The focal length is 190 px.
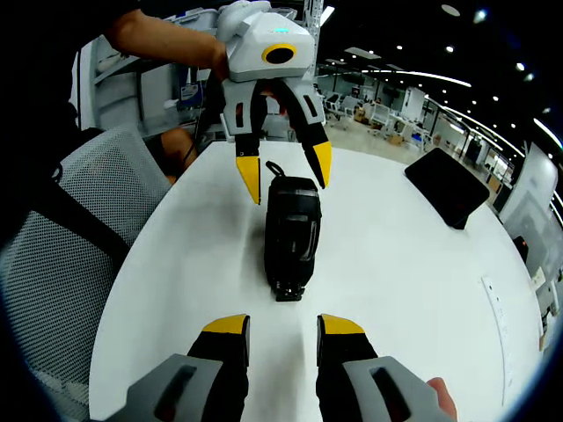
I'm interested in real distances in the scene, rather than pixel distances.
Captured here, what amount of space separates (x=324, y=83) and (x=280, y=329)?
586.6cm

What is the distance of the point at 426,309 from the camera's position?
160 mm

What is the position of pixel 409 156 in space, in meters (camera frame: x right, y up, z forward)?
(2.329, 1.230, 2.714)

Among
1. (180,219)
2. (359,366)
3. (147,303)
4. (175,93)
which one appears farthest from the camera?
(175,93)

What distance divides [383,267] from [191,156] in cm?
100.5

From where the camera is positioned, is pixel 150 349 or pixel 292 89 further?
pixel 292 89

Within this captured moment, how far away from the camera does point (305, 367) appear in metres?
0.12

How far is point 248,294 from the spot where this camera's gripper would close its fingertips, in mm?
60

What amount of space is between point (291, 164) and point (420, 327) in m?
0.37

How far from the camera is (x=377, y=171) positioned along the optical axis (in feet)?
1.36

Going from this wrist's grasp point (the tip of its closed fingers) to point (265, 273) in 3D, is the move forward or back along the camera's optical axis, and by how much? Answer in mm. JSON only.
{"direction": "forward", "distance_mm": 65}

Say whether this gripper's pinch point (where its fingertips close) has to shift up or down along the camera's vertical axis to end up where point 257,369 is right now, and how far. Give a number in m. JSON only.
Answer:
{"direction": "down", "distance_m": 0.059}

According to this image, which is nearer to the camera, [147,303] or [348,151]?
[147,303]

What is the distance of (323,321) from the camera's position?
0.09 metres

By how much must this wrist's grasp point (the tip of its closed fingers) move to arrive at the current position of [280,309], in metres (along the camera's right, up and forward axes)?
(-0.007, -0.020, 0.037)

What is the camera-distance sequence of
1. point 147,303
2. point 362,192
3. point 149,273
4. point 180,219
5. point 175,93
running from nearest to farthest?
point 147,303
point 149,273
point 180,219
point 362,192
point 175,93

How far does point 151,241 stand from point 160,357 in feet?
0.50

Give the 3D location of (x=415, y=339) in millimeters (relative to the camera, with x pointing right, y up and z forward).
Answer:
(144, -127, 135)

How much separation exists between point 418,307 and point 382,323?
2.40 inches

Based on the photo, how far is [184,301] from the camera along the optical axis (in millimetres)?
155

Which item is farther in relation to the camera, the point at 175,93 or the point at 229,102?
the point at 175,93

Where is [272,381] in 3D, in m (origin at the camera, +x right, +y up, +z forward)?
(-0.009, -0.129, 0.112)

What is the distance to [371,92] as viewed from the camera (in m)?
3.93

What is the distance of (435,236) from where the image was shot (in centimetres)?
25.9

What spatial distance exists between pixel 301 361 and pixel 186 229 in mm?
208

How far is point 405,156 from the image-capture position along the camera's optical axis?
270.4 centimetres

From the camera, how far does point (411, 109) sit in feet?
11.69
